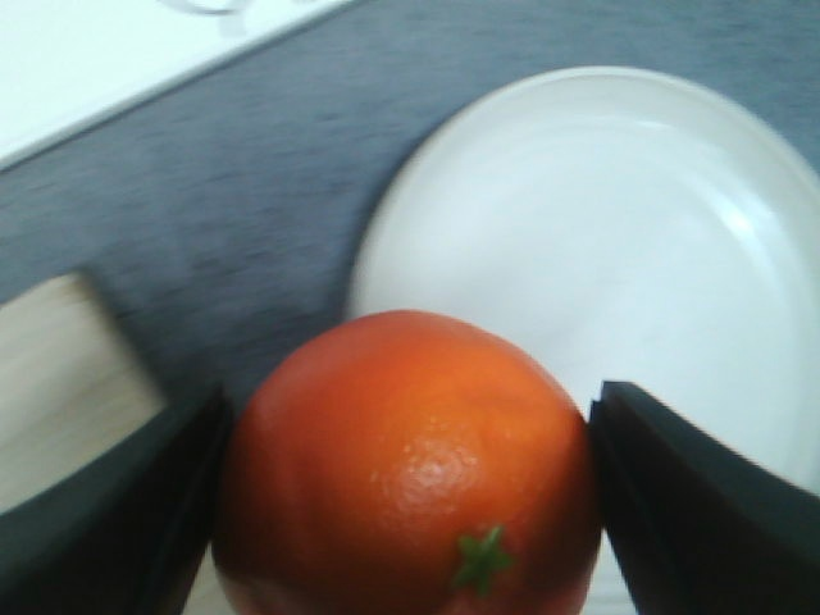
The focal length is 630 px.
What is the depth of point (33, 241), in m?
0.194
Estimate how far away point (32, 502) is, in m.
0.073
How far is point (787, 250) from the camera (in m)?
0.253
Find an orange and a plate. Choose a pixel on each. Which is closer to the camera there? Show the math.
Orange: pixel (408, 474), depth ≈ 8.6 cm
Plate: pixel (607, 217), depth ≈ 24.6 cm
Comparison: 8.6 < 24.6
Closer to the camera: orange
